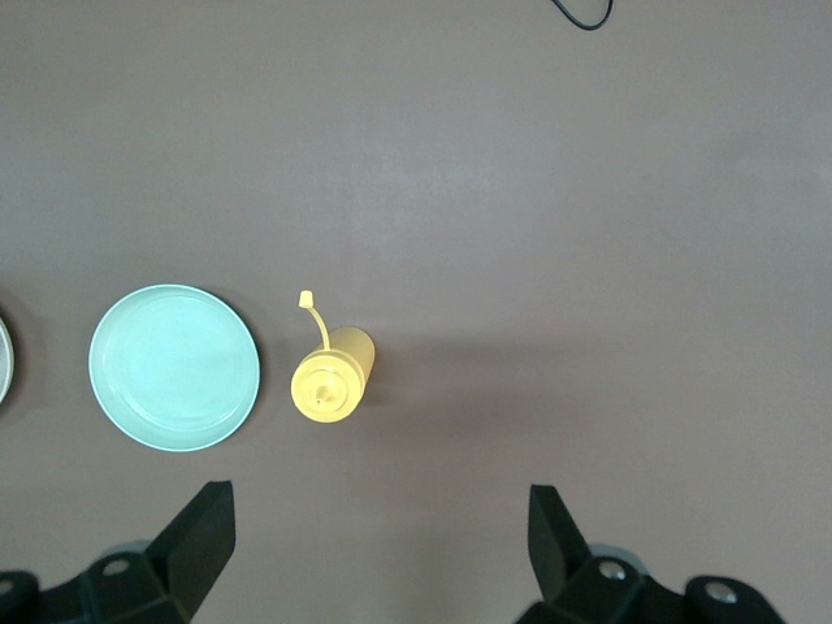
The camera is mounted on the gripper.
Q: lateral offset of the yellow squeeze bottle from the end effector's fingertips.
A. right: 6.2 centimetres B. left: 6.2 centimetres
B. left: 6.2 centimetres
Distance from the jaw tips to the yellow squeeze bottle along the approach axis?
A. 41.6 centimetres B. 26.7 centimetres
B. 26.7 centimetres
